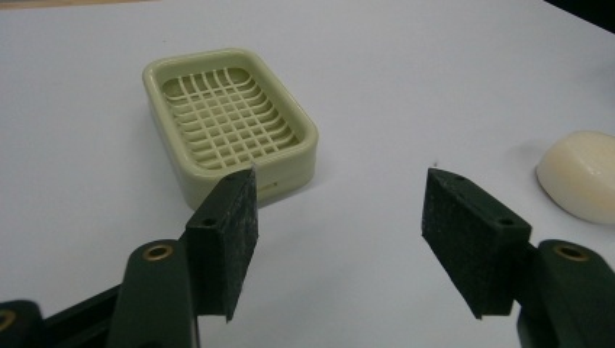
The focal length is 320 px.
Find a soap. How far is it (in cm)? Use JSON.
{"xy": [585, 177], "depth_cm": 20.3}
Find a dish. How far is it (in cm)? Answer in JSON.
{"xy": [290, 170], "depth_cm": 18.7}
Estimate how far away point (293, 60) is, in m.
0.31
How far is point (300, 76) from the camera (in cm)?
29.0
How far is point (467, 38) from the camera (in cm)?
39.5
